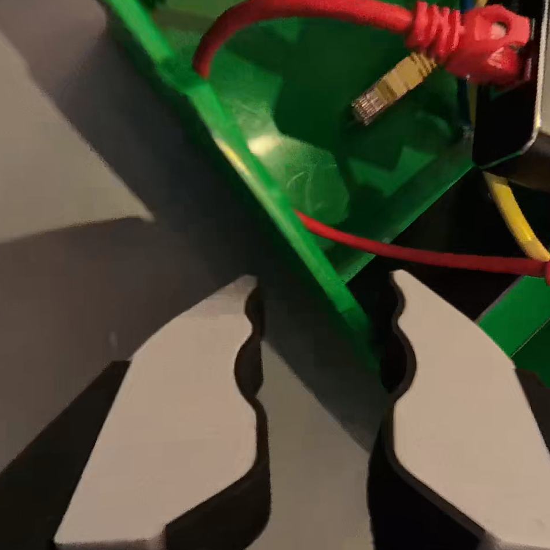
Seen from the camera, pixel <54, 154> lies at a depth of 17.5 centimeters.
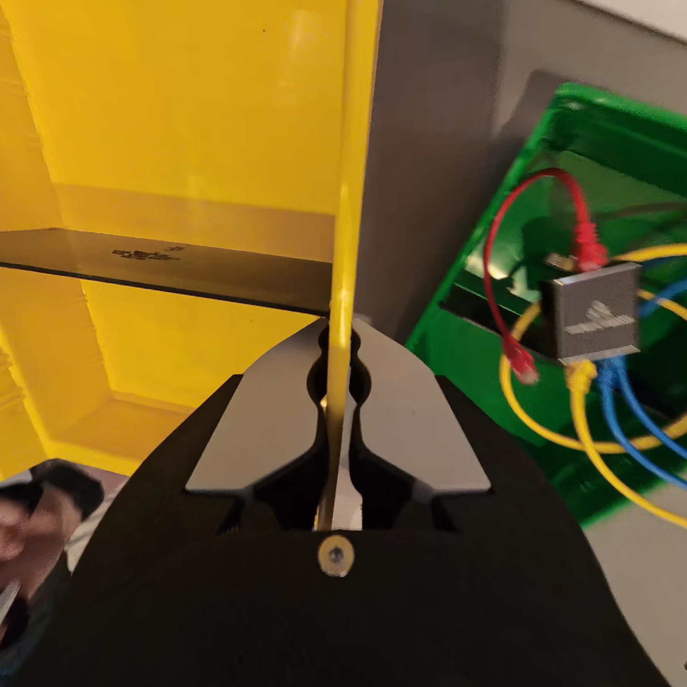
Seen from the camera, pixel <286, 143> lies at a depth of 15.4 centimeters.
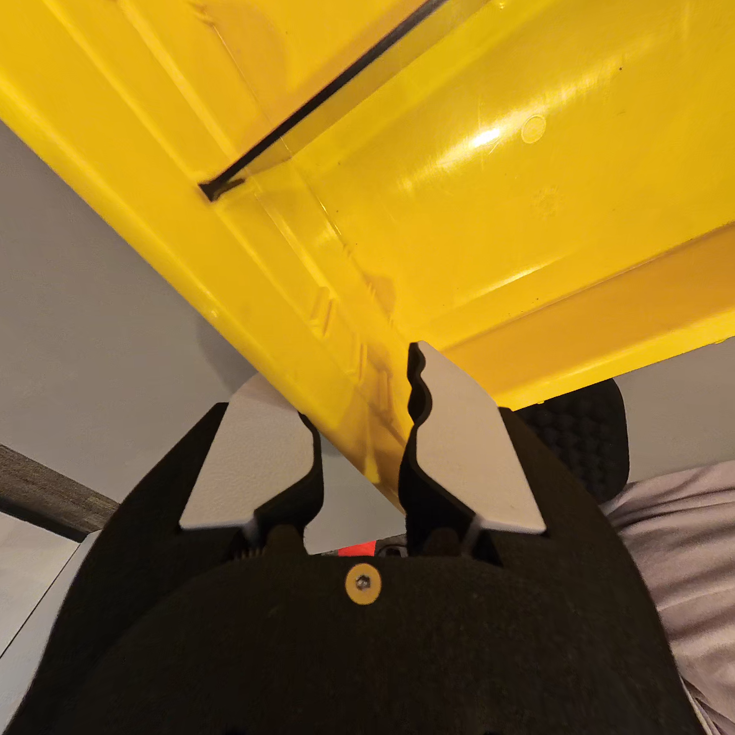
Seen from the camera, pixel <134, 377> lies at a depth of 21.3 centimeters.
